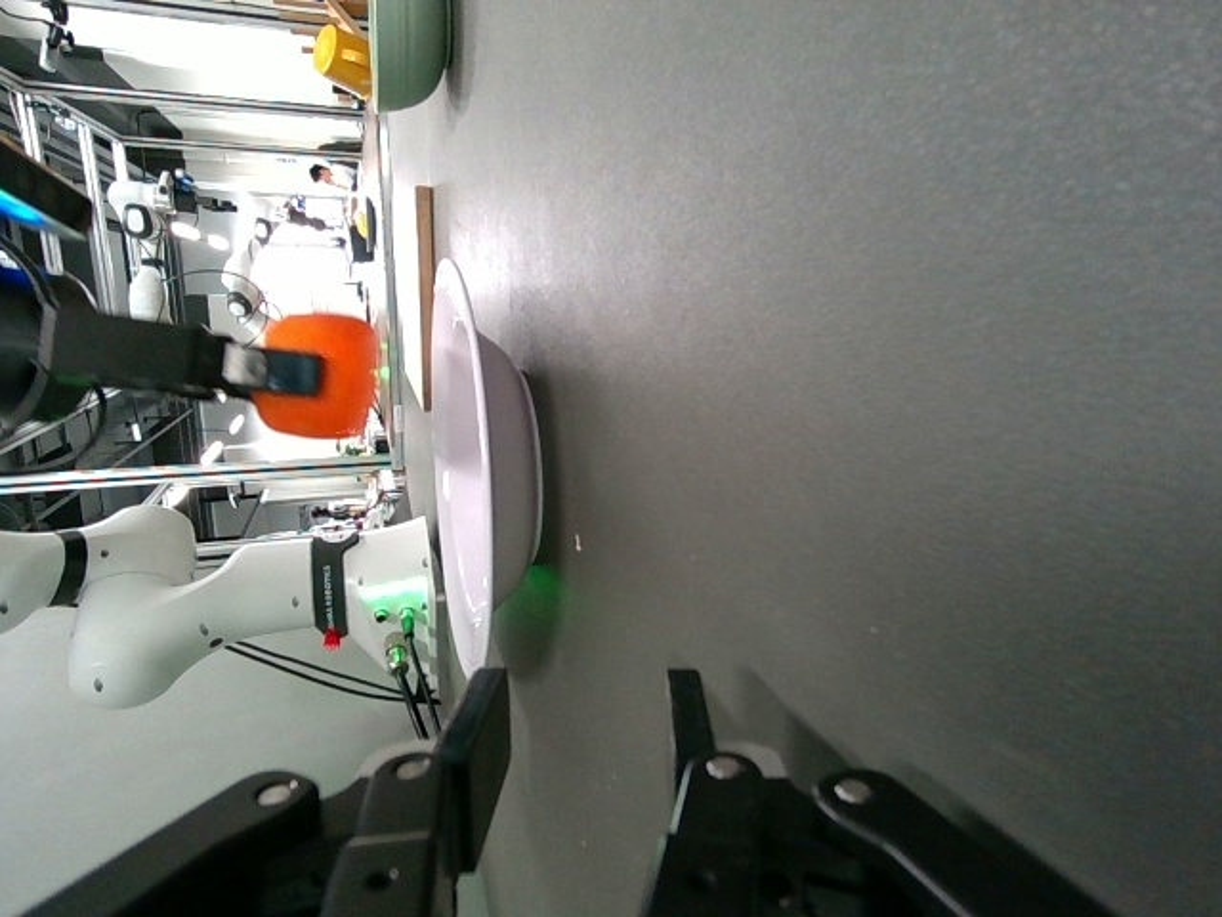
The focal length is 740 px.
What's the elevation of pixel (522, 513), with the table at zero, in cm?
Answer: 1.5 cm.
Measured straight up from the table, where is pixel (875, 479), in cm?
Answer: 0.0 cm.
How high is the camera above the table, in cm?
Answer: 8.1 cm.
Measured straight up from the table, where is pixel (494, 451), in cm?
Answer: 2.9 cm.
